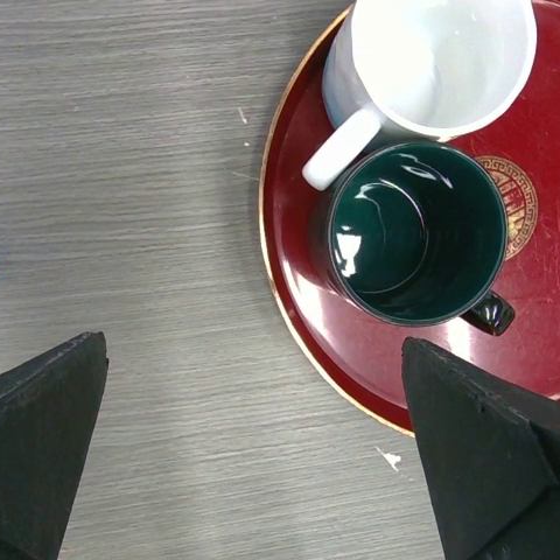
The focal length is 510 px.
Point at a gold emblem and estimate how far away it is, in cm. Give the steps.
Pixel: (517, 189)
Edge pixels: (501, 157), (526, 242)
Size in the image = sqrt((526 - 501)**2 + (242 - 157)**2) = 89 px
Real size ~ 5.8 cm
Depth = focal length * real size / size in the image = 510 * 5.8 / 89 = 33.2 cm
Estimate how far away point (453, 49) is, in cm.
28.2
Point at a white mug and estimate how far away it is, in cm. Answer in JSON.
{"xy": [427, 69], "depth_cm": 30.9}
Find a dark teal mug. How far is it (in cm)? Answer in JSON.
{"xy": [411, 238], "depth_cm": 31.6}
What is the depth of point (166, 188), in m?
0.313
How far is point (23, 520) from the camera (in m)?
0.099
